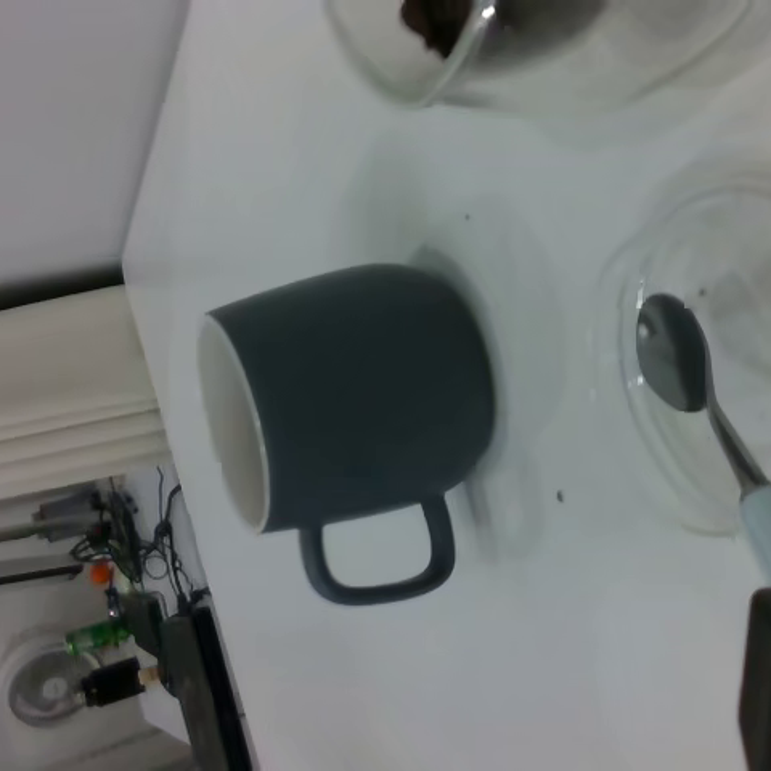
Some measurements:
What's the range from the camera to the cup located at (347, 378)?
0.318 metres, roughly.
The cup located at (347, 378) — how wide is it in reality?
It's about 0.106 metres across.
